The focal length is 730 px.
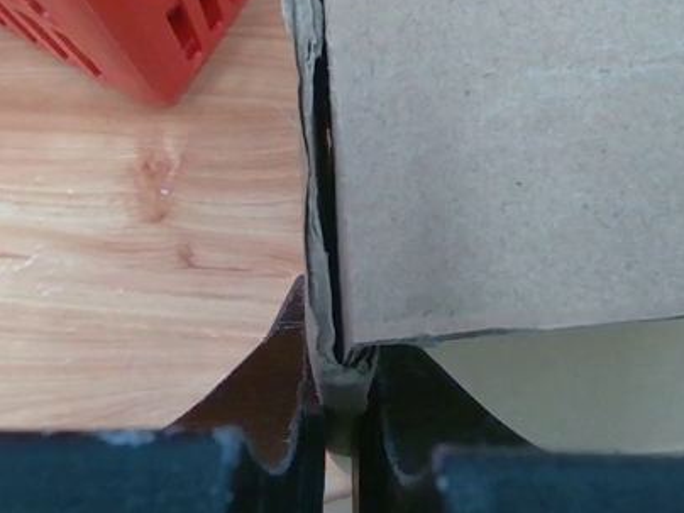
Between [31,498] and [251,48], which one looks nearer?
[31,498]

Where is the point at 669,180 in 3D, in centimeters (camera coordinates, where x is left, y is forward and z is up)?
(-3.8, 8.5, 0.9)

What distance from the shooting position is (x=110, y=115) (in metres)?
0.28

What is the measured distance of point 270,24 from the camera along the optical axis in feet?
0.93

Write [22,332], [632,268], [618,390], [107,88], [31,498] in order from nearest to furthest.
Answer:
1. [31,498]
2. [632,268]
3. [618,390]
4. [22,332]
5. [107,88]

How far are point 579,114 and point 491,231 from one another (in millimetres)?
18

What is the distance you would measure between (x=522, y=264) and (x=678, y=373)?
18.0cm

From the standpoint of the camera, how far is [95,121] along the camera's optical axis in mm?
275

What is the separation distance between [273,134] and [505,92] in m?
0.19

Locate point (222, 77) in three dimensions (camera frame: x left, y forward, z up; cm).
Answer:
(4.6, 27.7, 6.9)

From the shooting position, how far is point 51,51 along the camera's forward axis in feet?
0.84

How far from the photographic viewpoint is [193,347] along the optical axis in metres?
0.25

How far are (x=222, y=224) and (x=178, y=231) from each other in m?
0.02

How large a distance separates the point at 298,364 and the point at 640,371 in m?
0.17

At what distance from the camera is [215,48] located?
0.920 ft

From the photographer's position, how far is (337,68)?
0.288ft

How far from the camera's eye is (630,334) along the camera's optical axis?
0.24 metres

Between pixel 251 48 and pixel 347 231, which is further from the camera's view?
pixel 251 48

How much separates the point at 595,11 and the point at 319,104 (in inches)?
1.44

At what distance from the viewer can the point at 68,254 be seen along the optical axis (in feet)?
0.86

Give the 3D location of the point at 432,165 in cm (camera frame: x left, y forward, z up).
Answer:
(-1.1, 8.5, 1.1)

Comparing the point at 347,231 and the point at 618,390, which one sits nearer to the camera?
the point at 347,231

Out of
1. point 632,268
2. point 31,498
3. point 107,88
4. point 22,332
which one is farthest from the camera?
point 107,88
